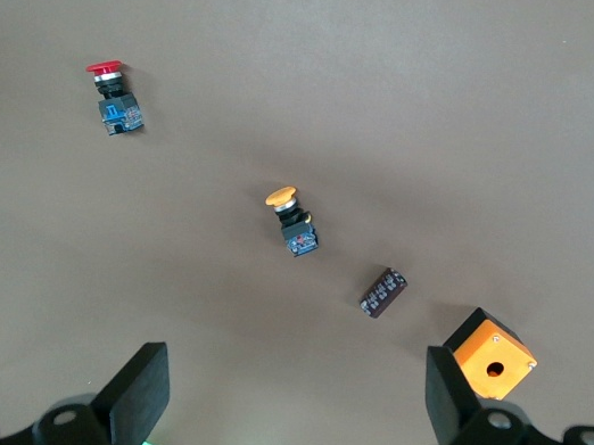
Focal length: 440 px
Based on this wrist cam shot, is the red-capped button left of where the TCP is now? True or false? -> true
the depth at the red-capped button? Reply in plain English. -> The picture puts the red-capped button at a depth of 19 inches.
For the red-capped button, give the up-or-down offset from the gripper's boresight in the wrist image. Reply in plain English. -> Aligning the fingers with the red-capped button, as seen in the wrist camera, takes a vertical move of 7 inches up.
